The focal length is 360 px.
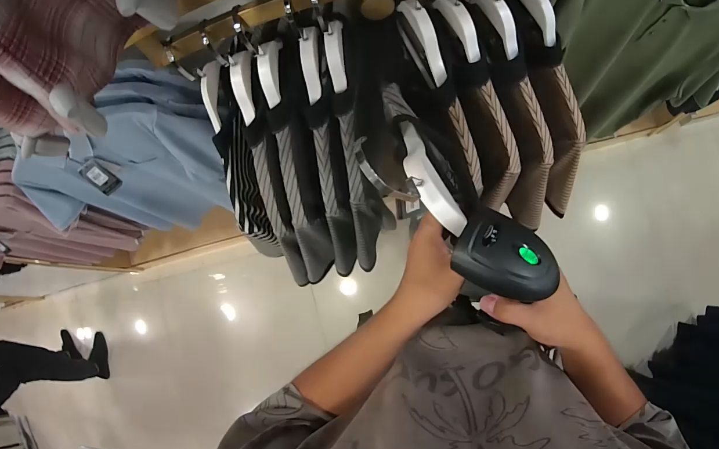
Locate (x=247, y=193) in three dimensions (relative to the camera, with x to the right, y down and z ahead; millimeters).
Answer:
(-182, -48, 557)

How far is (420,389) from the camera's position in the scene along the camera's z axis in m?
0.316

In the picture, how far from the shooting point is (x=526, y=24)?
1.618 ft

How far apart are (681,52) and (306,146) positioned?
789 millimetres

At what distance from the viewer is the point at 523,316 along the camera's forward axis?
10.96 inches

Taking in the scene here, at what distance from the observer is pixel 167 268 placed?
159.4cm

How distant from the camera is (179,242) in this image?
154.1 cm

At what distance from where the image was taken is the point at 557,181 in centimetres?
58.8

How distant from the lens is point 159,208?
2.977 feet

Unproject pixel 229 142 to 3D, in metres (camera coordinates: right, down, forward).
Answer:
(-0.206, -0.125, 0.521)

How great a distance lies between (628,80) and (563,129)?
36.3 centimetres

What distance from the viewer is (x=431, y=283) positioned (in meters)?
0.333

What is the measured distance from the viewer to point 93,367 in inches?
65.38

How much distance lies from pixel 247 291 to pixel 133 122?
1311mm

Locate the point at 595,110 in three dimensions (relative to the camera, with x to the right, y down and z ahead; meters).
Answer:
(0.643, -0.312, 0.784)
